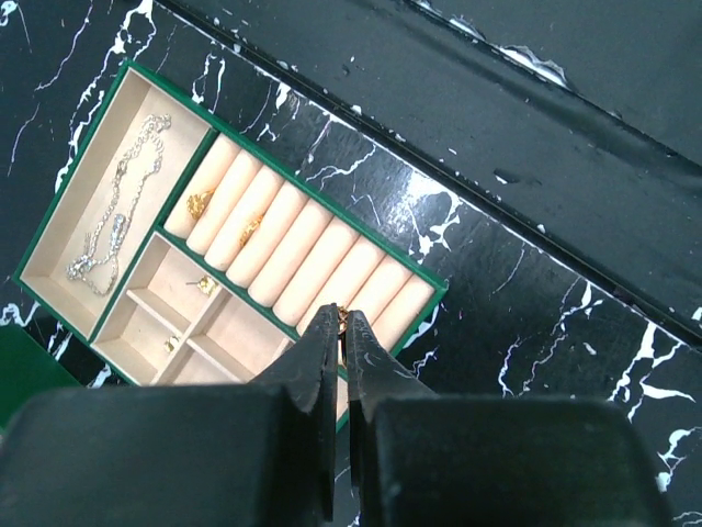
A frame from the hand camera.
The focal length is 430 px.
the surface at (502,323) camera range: 22.0 cm
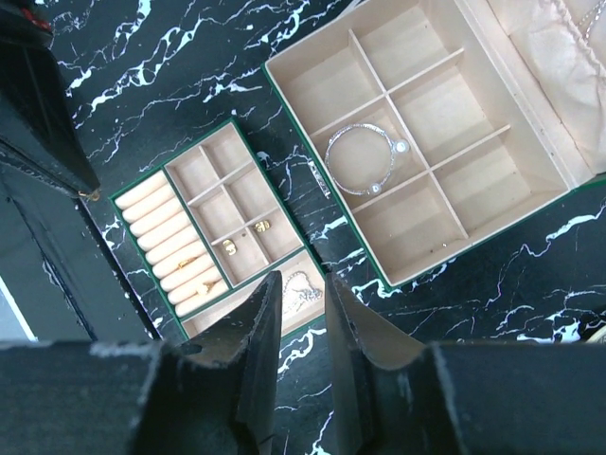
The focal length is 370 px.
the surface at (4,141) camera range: 17.8 cm
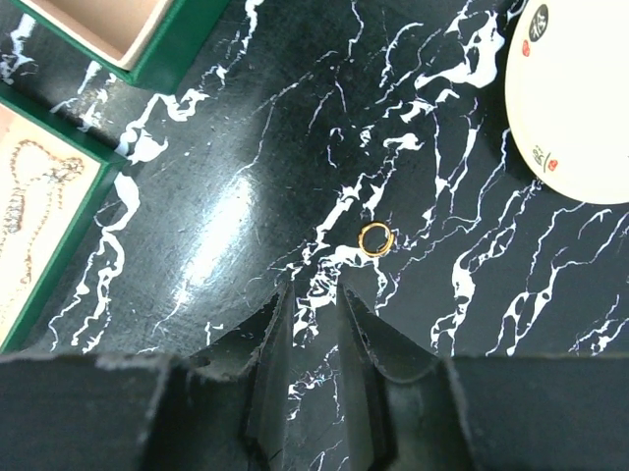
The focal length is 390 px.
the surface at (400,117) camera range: 22.6 cm
